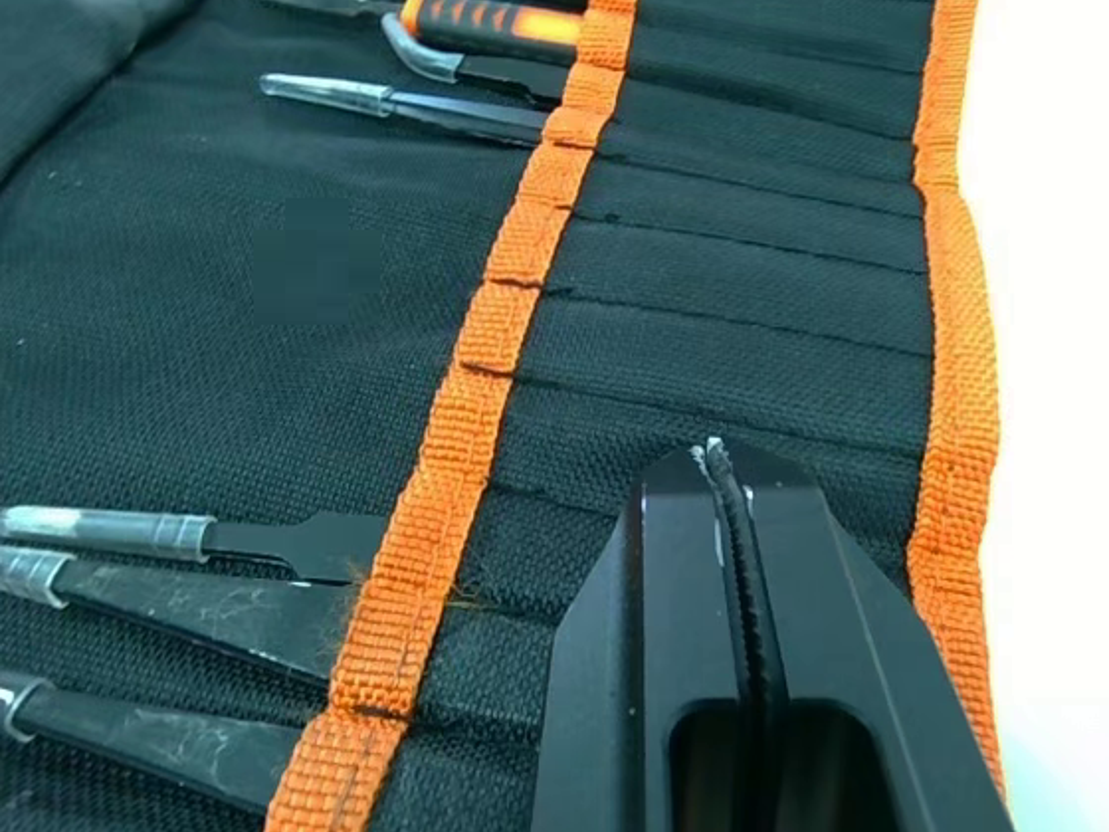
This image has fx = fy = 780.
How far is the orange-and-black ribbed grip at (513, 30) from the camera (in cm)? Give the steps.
True span ≈ 3.8 cm
Endpoints: (400, 14), (575, 39)
Span in the image = √((575 - 400)² + (39 - 14)²) = 177 px
Distance from the camera = focal length × true span / span in the image = 780 × 3.8 / 177 = 16.7 cm
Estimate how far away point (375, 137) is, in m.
0.150
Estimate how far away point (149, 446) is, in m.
0.107
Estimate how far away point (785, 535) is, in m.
0.071
